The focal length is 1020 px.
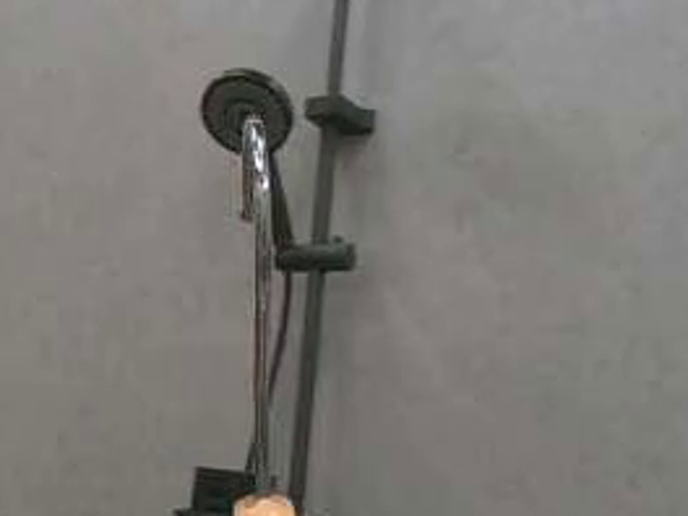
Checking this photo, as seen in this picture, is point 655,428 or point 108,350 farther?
point 108,350

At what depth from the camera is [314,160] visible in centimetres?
145.8

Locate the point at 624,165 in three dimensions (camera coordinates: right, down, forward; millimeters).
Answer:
(326, -104, 1285)

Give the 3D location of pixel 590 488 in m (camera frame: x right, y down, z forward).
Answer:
(0.288, 0.273, 1.218)

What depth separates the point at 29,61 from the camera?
1756 millimetres

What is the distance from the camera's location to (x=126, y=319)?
61.50 inches

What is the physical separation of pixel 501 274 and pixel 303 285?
0.272m

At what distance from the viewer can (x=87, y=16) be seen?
5.636ft

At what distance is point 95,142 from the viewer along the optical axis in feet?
5.440

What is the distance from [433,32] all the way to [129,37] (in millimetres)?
520

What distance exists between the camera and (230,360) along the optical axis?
1.463 meters

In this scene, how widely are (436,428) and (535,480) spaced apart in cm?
14.2

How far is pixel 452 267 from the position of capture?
1351 mm

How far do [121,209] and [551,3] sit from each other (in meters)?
0.689

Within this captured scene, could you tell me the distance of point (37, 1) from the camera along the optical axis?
1.776 meters

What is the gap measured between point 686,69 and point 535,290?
302 mm

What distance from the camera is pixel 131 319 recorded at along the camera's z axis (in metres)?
1.557

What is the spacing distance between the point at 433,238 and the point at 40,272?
2.234 ft

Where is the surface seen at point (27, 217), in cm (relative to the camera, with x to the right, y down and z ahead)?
(-53.3, -7.0, 169.3)
